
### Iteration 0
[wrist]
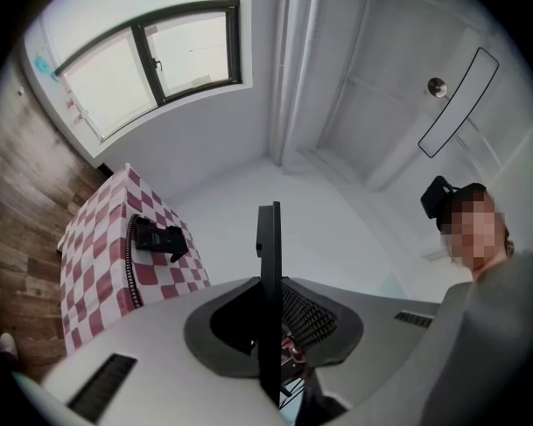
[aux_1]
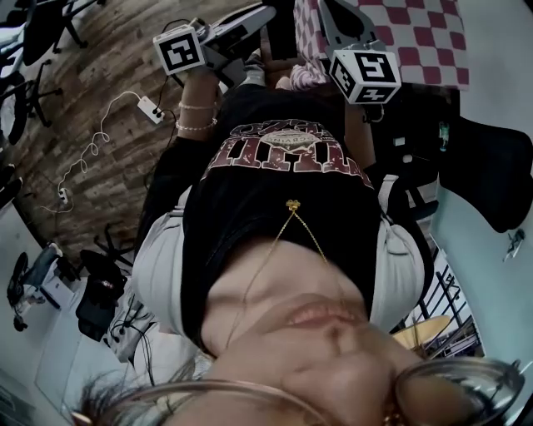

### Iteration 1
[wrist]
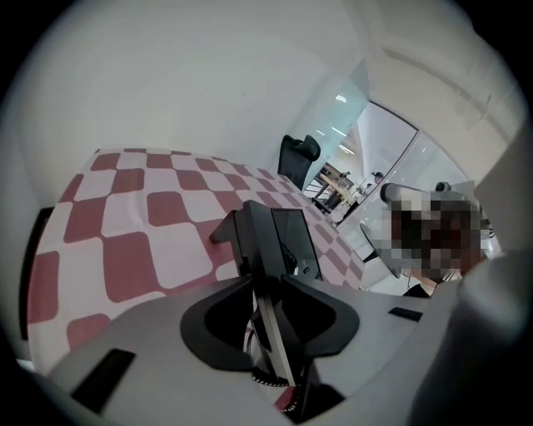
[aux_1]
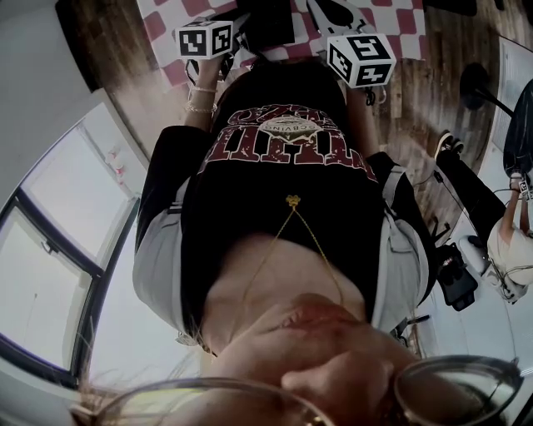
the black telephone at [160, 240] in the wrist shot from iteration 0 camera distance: 0.38 m
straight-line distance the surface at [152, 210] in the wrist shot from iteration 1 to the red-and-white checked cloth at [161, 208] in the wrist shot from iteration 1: 0.02 m
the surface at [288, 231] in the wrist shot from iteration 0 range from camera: 1.56 m
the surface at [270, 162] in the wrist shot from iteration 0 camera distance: 2.15 m
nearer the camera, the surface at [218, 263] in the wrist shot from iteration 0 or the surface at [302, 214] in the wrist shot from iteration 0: the surface at [218, 263] in the wrist shot from iteration 0
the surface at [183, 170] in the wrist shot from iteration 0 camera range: 1.55 m
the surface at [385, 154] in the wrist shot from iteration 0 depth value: 1.65 m
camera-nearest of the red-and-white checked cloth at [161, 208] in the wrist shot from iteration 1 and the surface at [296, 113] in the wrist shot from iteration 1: the red-and-white checked cloth at [161, 208] in the wrist shot from iteration 1
